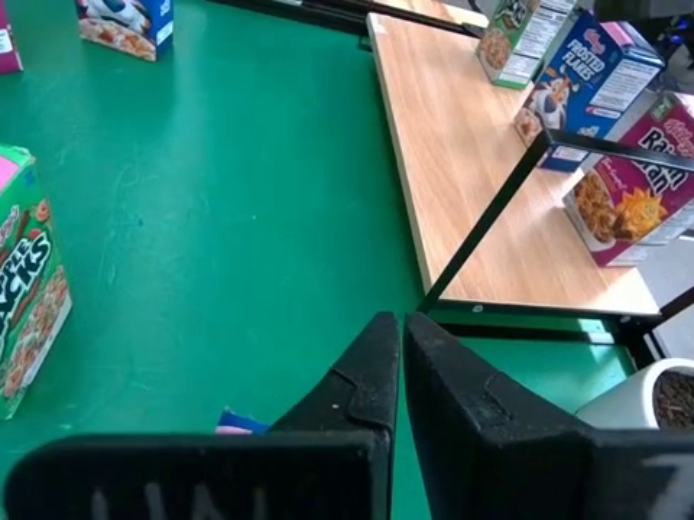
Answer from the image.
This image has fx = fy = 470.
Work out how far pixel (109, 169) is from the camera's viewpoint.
14in
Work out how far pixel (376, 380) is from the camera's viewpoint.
3in
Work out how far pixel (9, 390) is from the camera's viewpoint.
9in
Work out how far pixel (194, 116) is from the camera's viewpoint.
17in
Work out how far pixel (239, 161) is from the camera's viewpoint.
16in
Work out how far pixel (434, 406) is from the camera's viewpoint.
3in
